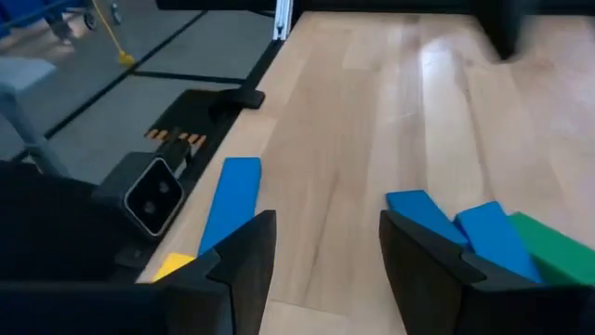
If someone who confuses left with right were asked to point at the object on the right here, which would they point at, the blue block @ <236, 194> or the green block @ <562, 257>?
the blue block
Picture a shutter sliding down over the image from the top. Which gets covered first: the green block @ <562, 257> or the blue block @ <236, 194>?
the blue block
Which side of the frame, left or right, would you cut away to lose the blue block @ <236, 194> while keeping the green block @ <562, 257>?
left
